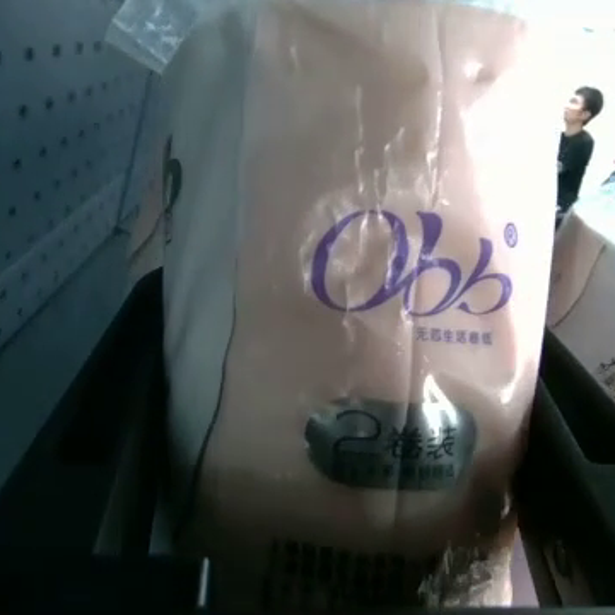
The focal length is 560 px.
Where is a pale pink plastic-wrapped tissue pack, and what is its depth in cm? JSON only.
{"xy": [347, 216], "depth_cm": 8.2}
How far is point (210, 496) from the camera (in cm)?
8.9
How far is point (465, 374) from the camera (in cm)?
8.6
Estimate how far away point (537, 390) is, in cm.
9.6
